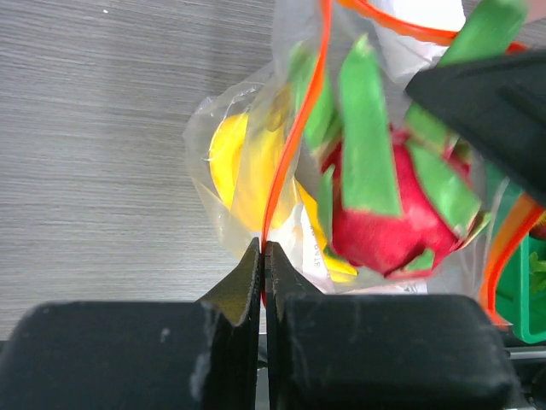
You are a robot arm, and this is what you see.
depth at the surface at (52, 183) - 12.3 inches
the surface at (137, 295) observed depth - 13.5 inches
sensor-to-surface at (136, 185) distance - 13.0 inches
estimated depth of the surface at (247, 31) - 13.1 inches
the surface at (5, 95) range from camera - 11.5 inches
